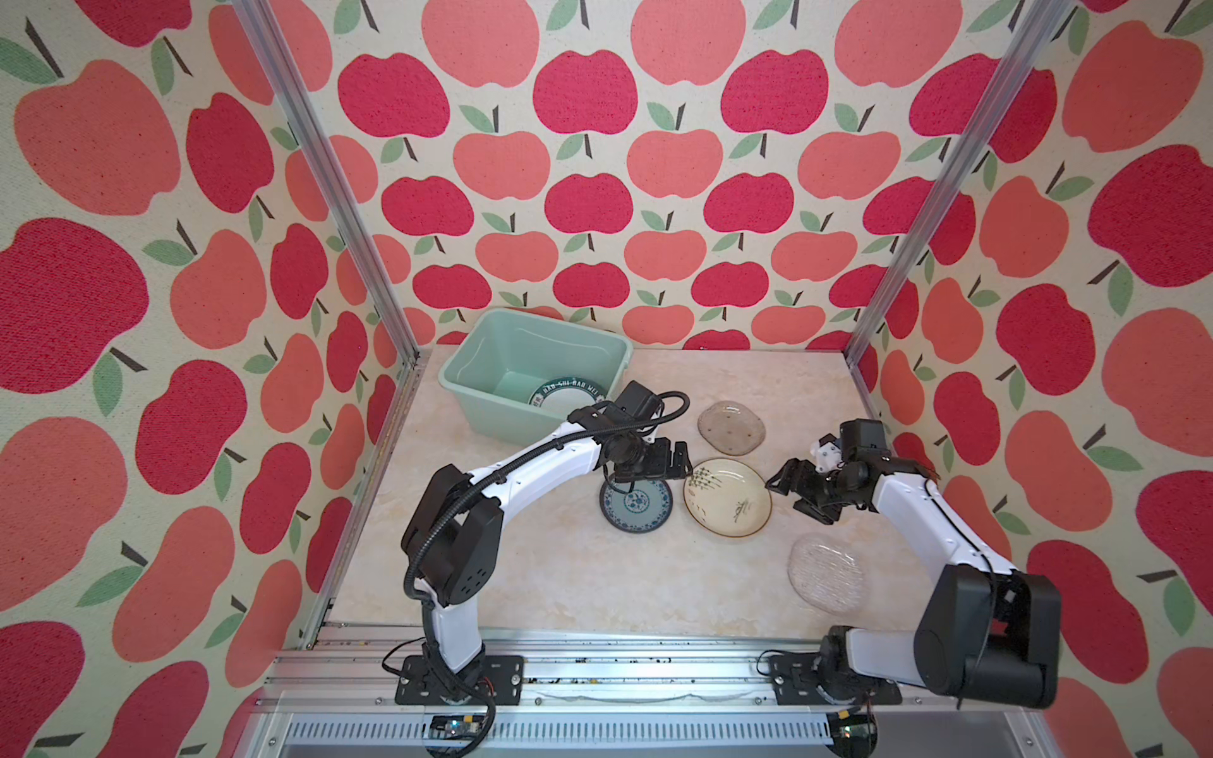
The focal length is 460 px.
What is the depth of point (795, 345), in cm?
126.1
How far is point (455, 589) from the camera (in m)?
0.474
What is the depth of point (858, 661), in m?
0.628
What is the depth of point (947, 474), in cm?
92.2
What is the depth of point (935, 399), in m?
0.958
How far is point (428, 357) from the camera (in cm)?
123.5
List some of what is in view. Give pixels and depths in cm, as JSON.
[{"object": "clear glass textured plate", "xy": [829, 573], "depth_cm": 86.9}]
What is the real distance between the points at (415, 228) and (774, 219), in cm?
77.6
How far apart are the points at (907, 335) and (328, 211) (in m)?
1.268
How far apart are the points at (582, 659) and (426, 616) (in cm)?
34.6
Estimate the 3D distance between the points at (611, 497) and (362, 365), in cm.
63.6
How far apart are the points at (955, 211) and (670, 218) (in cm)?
56.7
